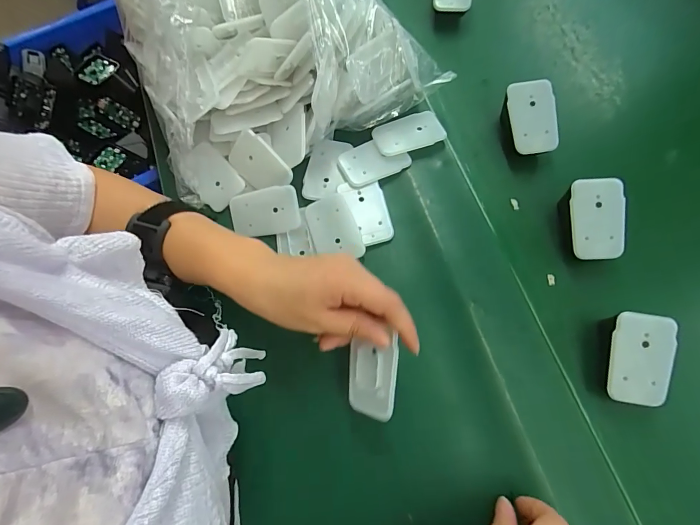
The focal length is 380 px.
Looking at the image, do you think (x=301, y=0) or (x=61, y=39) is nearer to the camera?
(x=301, y=0)

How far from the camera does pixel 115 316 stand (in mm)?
184

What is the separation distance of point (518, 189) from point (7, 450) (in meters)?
0.40

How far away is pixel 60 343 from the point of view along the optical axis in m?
0.17

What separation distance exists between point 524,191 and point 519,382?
0.18 meters

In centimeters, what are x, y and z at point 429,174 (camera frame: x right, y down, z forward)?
(7.8, -8.7, 37.1)

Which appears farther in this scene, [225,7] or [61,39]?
[61,39]

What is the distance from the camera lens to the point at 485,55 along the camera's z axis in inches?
16.22

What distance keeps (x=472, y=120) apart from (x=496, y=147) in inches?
1.52

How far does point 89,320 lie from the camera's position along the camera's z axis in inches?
6.98

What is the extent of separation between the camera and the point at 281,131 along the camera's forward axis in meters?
0.38

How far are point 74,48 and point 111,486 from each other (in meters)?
0.78

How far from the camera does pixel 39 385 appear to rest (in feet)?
0.51

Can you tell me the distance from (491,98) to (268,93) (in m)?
0.23

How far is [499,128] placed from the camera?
1.262 ft

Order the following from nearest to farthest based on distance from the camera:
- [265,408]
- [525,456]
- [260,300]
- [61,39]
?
[260,300]
[525,456]
[265,408]
[61,39]

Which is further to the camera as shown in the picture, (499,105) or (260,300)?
(499,105)

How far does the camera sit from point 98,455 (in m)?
0.16

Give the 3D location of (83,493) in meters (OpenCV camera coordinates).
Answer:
(-0.111, 0.096, 0.157)

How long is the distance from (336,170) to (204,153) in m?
0.14

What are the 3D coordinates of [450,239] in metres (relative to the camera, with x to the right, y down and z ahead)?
(0.097, -0.023, 0.361)

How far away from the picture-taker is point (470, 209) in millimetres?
365

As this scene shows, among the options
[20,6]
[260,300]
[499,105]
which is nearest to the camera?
[260,300]
